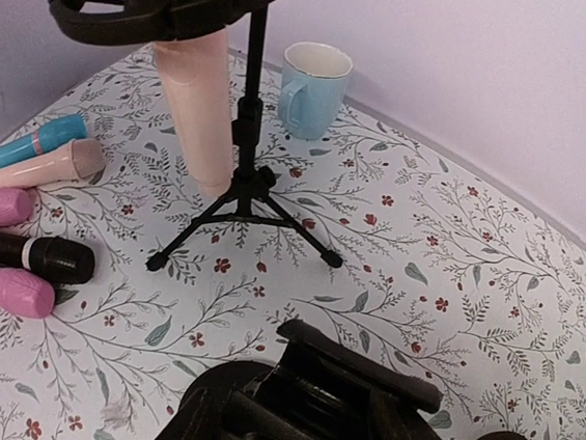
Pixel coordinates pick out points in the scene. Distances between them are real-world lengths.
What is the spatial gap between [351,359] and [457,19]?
463 millimetres

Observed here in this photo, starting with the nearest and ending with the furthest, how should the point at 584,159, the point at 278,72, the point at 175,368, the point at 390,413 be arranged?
1. the point at 390,413
2. the point at 175,368
3. the point at 584,159
4. the point at 278,72

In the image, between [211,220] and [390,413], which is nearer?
[390,413]

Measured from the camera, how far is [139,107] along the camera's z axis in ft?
1.513

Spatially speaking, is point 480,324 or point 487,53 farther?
point 487,53

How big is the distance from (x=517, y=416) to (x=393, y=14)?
522mm

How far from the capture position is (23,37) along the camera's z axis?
38.7 cm

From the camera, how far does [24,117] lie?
0.467 m

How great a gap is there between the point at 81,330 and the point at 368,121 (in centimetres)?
46.0

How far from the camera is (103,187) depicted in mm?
375

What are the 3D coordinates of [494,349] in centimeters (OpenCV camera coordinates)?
(22.2, 14.2, 32.9)

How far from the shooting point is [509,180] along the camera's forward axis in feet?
1.612

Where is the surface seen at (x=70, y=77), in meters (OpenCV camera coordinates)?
(-0.402, -0.258, 0.514)

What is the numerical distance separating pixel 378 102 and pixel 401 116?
45mm

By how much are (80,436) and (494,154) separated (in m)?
0.627

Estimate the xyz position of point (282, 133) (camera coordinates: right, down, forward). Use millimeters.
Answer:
(-14, -116, 464)

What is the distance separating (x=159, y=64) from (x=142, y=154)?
307mm

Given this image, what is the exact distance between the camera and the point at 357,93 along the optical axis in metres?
0.546

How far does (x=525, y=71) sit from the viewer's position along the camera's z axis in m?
0.370

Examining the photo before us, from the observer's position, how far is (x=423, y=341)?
0.326m

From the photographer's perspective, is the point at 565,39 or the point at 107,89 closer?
the point at 565,39

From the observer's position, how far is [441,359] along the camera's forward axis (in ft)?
1.039

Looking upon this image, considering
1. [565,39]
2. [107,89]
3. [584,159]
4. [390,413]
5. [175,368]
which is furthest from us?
[107,89]
